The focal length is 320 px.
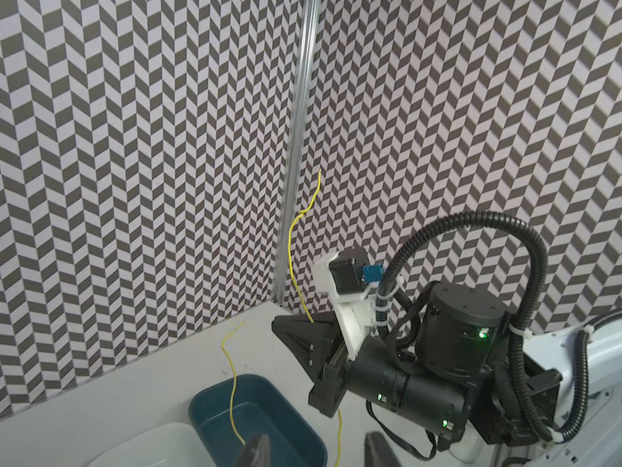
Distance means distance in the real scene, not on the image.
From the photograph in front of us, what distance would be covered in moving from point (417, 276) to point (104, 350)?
720 millimetres

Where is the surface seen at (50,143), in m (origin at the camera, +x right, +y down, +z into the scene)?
(-0.393, -0.123, 0.503)

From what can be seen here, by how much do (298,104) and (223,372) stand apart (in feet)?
2.180

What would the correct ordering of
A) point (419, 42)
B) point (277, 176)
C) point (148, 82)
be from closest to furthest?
point (148, 82) < point (419, 42) < point (277, 176)

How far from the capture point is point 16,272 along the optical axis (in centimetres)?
50.9

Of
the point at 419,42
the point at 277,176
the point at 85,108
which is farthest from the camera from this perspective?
the point at 277,176

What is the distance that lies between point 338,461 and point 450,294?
46.9cm

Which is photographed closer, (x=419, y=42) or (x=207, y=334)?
(x=419, y=42)

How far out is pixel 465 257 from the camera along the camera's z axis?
2.308ft

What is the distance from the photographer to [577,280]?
584mm

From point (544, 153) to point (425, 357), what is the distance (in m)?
0.508

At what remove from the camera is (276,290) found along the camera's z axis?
1.079m

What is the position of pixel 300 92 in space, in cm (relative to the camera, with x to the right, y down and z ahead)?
(-2.2, -33.4, 87.2)

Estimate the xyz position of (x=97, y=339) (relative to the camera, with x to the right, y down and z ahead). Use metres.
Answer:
(-0.438, 0.208, 0.645)

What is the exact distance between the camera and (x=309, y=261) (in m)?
0.982

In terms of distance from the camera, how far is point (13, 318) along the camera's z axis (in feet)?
1.705

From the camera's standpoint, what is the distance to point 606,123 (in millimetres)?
535

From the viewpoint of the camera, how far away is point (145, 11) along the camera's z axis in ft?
1.822

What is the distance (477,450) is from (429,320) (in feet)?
1.686

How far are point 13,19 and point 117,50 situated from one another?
0.123 m

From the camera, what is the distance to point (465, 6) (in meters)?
0.636

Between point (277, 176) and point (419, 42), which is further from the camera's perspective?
point (277, 176)

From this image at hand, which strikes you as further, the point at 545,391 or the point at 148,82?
the point at 148,82
